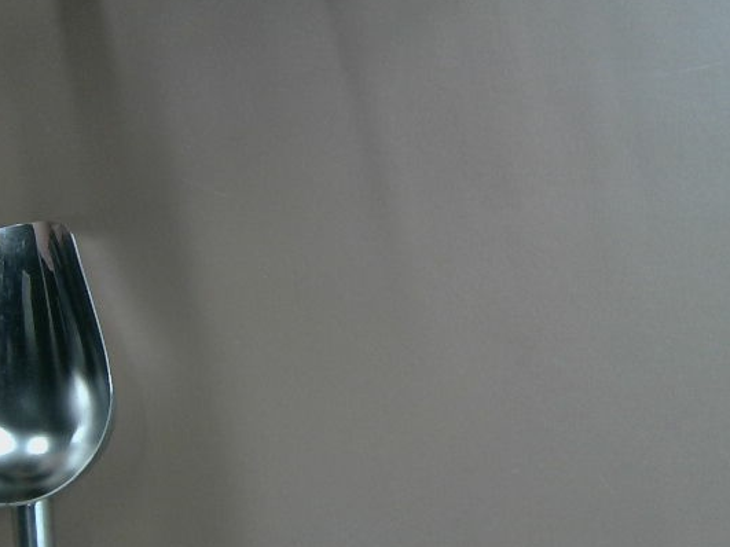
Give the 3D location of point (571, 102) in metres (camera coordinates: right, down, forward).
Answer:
(0.117, -0.097, 0.364)

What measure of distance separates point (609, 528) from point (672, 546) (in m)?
0.038

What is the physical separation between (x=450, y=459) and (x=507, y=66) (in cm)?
22.5

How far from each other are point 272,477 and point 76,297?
145mm

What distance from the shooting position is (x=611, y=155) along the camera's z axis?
364 mm

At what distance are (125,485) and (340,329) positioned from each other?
0.148m

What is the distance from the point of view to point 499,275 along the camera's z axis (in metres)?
0.361

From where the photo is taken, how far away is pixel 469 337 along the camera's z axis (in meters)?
0.360

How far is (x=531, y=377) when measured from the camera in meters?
0.361

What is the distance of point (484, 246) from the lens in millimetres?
361

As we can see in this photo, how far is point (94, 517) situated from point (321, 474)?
12.9 centimetres

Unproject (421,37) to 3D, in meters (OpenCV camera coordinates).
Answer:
(0.032, -0.133, 0.361)

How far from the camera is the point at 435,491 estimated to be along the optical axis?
35.8 cm

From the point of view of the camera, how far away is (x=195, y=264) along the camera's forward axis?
1.162 feet

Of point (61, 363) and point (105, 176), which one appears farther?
point (105, 176)

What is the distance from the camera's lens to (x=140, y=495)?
35.1 centimetres

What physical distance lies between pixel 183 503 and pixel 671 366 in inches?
11.24

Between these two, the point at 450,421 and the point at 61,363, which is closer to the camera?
the point at 61,363

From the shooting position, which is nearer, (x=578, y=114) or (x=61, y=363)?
(x=61, y=363)

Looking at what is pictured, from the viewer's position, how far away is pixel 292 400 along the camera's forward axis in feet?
1.166

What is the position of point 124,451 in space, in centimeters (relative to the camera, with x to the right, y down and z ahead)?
(-13.4, 9.9, 35.1)
